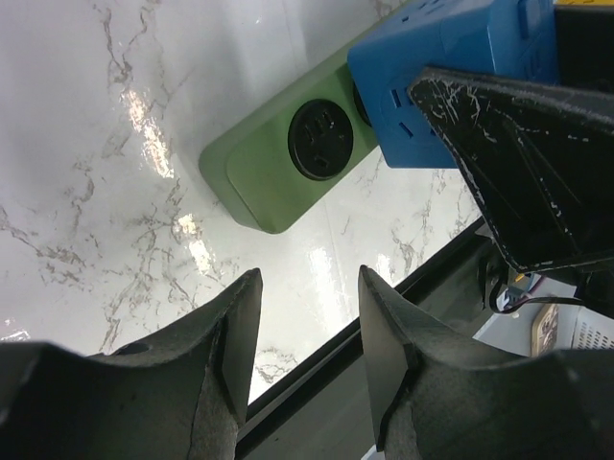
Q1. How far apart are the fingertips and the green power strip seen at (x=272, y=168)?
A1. Distance is 50 millimeters.

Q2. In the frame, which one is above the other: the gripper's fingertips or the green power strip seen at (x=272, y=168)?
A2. In the frame, the green power strip seen at (x=272, y=168) is above the gripper's fingertips.

